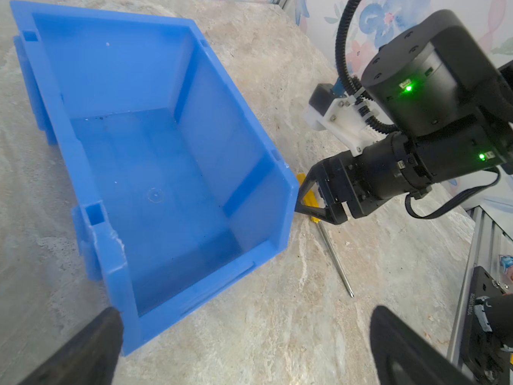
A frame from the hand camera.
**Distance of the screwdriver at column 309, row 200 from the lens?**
Around 330 mm

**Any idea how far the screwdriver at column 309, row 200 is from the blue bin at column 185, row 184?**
Around 157 mm

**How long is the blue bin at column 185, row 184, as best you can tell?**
Around 243 mm

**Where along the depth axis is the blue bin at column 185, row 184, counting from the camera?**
Around 295 mm

